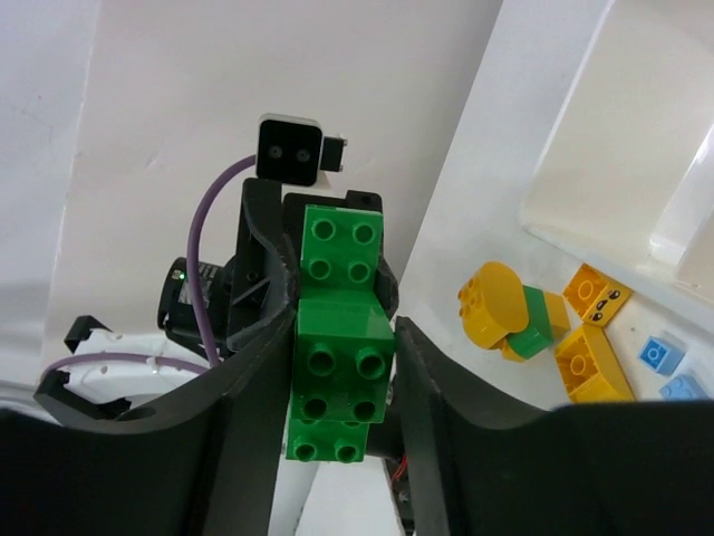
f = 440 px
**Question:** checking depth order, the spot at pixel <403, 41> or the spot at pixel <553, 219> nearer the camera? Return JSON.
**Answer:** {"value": "spot at pixel <553, 219>"}

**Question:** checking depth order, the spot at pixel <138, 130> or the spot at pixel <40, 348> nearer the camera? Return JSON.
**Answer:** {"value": "spot at pixel <138, 130>"}

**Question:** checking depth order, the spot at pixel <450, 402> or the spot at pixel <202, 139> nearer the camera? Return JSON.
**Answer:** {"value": "spot at pixel <450, 402>"}

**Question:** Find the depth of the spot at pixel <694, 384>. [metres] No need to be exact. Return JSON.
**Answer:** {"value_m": 0.23}

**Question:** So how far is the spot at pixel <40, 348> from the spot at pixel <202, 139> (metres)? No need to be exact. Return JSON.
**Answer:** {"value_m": 0.50}

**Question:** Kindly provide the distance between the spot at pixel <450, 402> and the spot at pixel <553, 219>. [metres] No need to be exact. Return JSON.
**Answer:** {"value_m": 0.23}

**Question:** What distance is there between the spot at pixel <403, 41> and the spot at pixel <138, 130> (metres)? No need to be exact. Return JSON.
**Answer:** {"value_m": 0.44}

